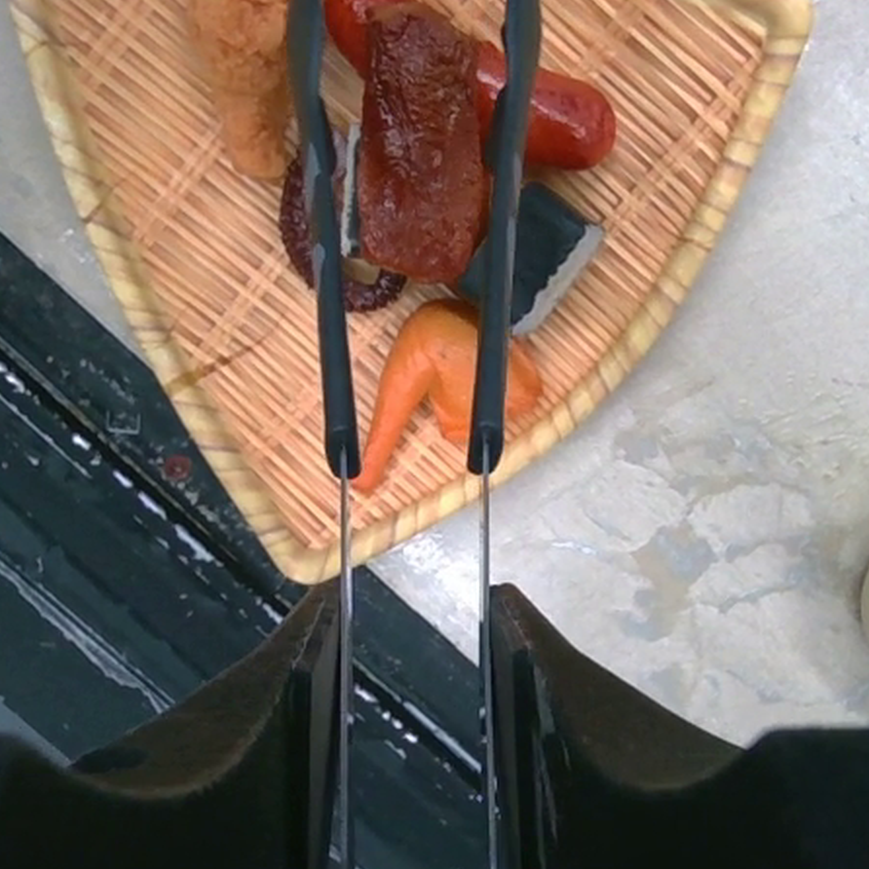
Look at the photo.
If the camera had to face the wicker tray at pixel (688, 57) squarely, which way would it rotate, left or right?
right
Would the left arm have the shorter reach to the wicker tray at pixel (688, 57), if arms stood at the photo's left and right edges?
no
